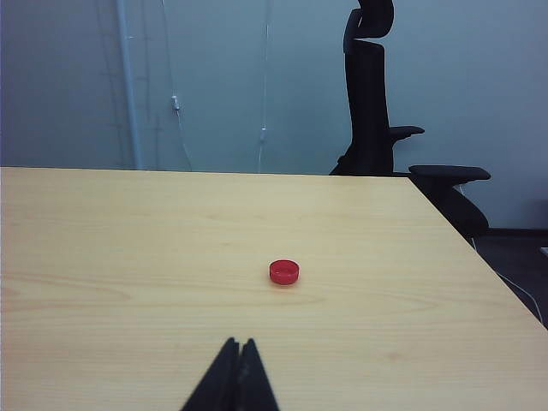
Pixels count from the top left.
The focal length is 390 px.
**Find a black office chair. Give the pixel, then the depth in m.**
(370, 86), 1.22m

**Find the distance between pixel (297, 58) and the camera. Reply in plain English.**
The distance between the lens and pixel (297, 58) is 1.78m.

